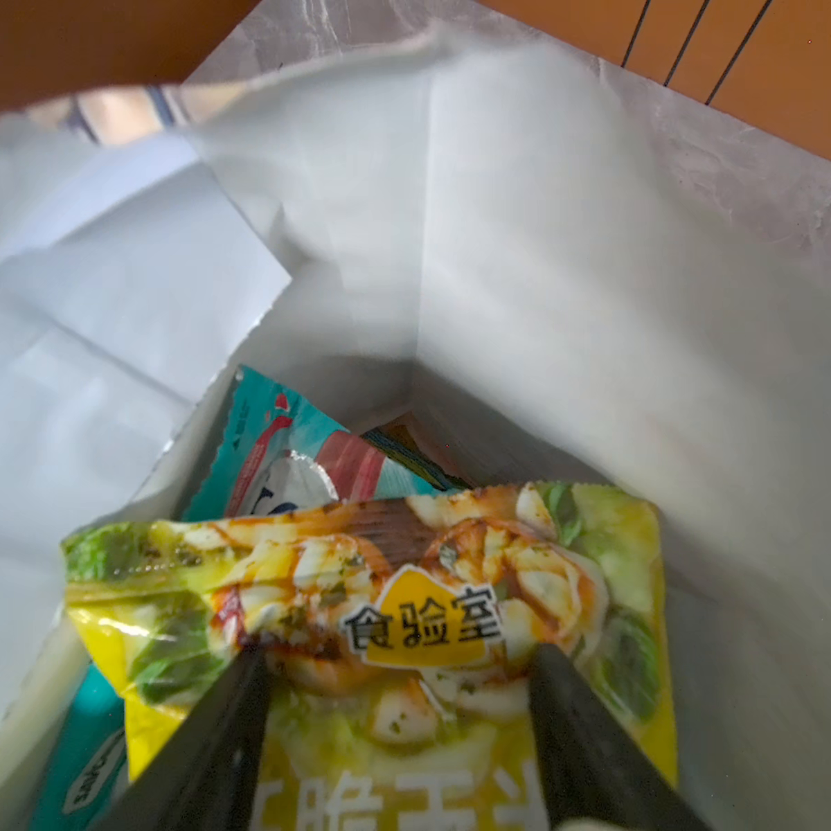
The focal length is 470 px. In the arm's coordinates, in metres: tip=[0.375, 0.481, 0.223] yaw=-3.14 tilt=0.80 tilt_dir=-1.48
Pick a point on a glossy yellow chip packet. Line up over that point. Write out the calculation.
Glossy yellow chip packet: at (467, 548)
Spot straight below the gripper: (391, 669)
Offset right in the image ≈ 0.015 m
Offset up in the image ≈ 0.021 m
Image right, in the arm's axes = (cos(yaw), sin(yaw)) = (cos(-3.14), sin(-3.14)) = (-1.000, -0.002)
Image up, in the arm's axes = (-sin(yaw), cos(yaw)) = (0.002, -1.000)
Move = offset right * image right + offset up * image up = 0.015 * (-1.000, -0.002) + 0.021 * (0.002, -1.000) = (-0.015, -0.021) m
Target = tip + move = (0.375, 0.481) + (-0.015, -0.021) = (0.360, 0.460) m
Length of the move = sqrt((-0.015)^2 + (-0.021)^2) = 0.026 m
Lined up to begin with (within 0.02 m)? 0.026 >= 0.02, so no
